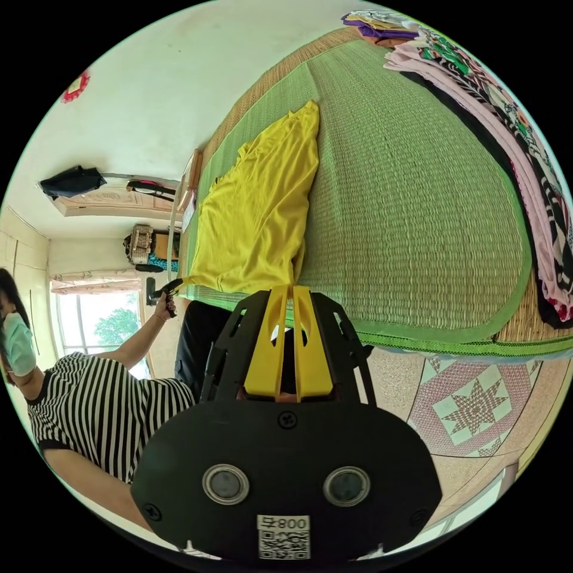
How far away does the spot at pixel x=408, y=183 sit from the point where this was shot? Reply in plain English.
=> The spot at pixel x=408, y=183 has a depth from the camera of 12.9 centimeters.
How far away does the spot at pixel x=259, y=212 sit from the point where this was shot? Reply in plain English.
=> The spot at pixel x=259, y=212 has a depth from the camera of 30.1 centimeters.
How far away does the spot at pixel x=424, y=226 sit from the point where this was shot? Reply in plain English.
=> The spot at pixel x=424, y=226 has a depth from the camera of 12.5 centimeters.
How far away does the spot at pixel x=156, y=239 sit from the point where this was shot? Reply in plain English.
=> The spot at pixel x=156, y=239 has a depth from the camera of 195.3 centimeters.
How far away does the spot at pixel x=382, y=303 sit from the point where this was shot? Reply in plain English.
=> The spot at pixel x=382, y=303 has a depth from the camera of 15.8 centimeters.
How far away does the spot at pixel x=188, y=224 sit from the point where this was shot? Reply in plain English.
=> The spot at pixel x=188, y=224 has a depth from the camera of 88.0 centimeters.
